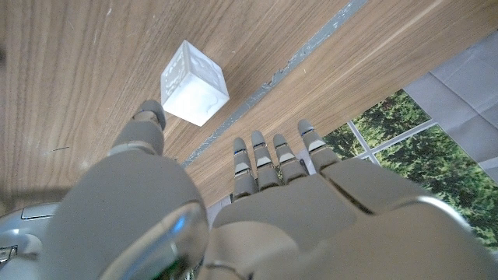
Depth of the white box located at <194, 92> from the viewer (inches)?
7.1
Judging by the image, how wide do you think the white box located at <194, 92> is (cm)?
7.4
